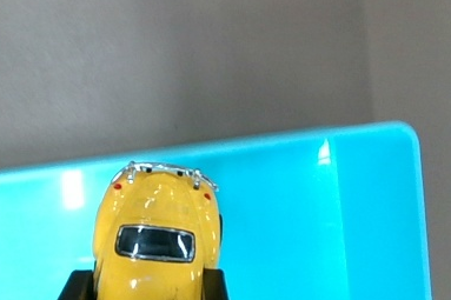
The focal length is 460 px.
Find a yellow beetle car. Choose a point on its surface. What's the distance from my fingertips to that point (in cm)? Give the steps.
Where the fingertips would meet: pixel (145, 295), depth ≈ 16.4 cm
Yellow beetle car: pixel (156, 240), depth ≈ 14.6 cm
Forward = object depth - fingertip depth = 14.6 - 16.4 = -1.8 cm
Right of the fingertips ≈ 0.4 cm
Down from the fingertips ≈ -2.4 cm
Straight-line distance = √(forward² + right² + down²) = √((-1.8)² + 0.4² + (-2.4)²) = 3.0 cm
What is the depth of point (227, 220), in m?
0.350
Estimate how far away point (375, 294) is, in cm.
32.5
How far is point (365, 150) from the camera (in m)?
0.311
